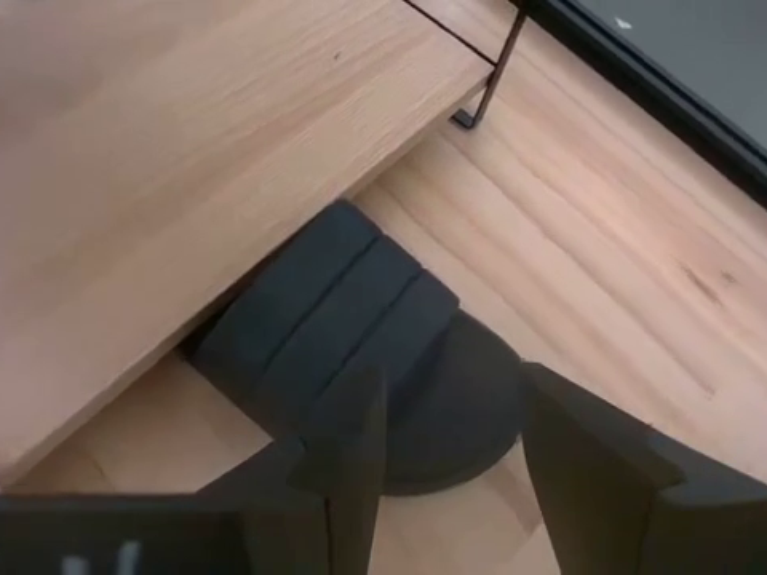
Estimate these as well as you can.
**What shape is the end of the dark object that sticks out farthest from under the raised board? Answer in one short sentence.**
The end is rounded.

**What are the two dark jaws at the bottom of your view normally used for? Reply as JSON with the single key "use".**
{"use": "gripping and holding objects"}

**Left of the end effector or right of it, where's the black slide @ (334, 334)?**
left

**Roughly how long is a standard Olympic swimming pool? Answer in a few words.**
50 metres

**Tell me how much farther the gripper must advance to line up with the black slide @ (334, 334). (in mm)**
about 92 millimeters

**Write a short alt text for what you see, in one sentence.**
A gripper approaches a dark item partly tucked under a raised wooden board.

